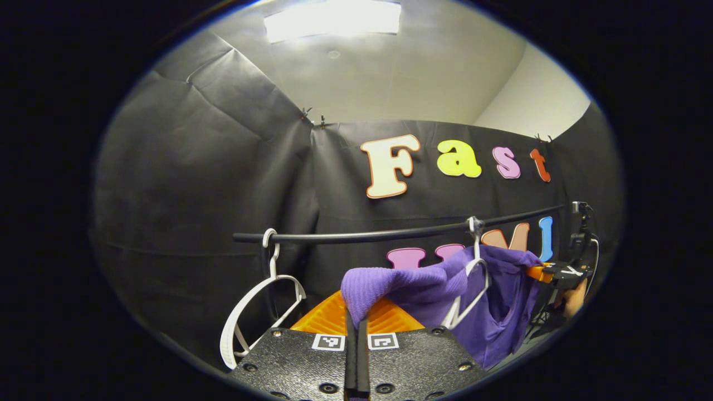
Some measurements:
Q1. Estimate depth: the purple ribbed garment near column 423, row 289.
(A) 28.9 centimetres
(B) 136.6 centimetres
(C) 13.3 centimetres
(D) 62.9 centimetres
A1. C

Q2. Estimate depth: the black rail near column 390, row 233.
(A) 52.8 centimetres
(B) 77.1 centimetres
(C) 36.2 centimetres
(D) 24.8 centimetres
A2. D

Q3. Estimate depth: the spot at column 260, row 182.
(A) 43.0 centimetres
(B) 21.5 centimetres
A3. A

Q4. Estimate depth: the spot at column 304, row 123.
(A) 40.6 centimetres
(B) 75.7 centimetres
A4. B

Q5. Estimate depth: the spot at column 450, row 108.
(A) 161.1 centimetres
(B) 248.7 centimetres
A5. A

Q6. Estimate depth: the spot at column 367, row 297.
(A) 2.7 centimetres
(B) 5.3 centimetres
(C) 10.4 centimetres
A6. C

